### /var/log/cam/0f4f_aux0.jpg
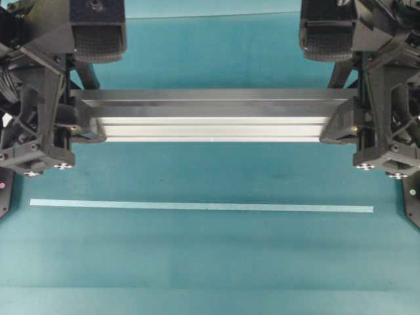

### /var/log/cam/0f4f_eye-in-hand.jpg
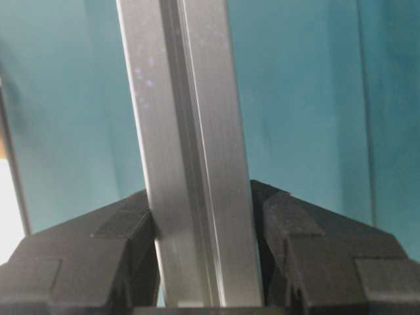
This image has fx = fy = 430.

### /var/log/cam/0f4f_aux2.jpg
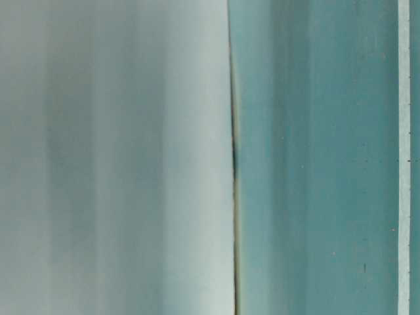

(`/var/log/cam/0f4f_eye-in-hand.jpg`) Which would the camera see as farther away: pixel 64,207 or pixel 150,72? pixel 64,207
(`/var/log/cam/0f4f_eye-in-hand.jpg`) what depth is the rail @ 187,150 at 11.0 centimetres
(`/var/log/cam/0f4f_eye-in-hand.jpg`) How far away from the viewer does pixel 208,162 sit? 11.1 centimetres
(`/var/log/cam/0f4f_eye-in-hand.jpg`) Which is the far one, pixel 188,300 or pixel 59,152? pixel 59,152
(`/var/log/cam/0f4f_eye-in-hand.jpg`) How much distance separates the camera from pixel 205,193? 11.4 centimetres
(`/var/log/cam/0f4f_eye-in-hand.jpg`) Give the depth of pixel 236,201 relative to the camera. 11.3 centimetres
